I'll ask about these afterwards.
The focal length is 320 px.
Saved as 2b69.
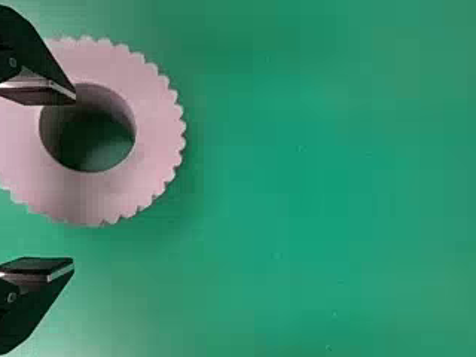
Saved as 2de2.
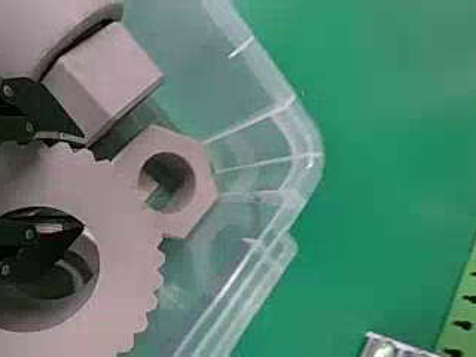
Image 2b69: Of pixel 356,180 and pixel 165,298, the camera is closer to pixel 165,298.
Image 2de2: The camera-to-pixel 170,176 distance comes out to 308 mm.
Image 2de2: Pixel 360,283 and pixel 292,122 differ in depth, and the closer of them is pixel 292,122.
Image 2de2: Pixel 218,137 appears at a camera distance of 295 mm.
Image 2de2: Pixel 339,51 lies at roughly 495 mm from the camera.
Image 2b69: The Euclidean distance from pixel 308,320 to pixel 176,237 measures 128 mm.
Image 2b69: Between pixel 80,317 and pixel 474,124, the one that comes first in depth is pixel 80,317.
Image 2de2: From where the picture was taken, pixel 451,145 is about 629 mm away.
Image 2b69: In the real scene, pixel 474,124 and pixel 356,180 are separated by 155 mm, point to point.
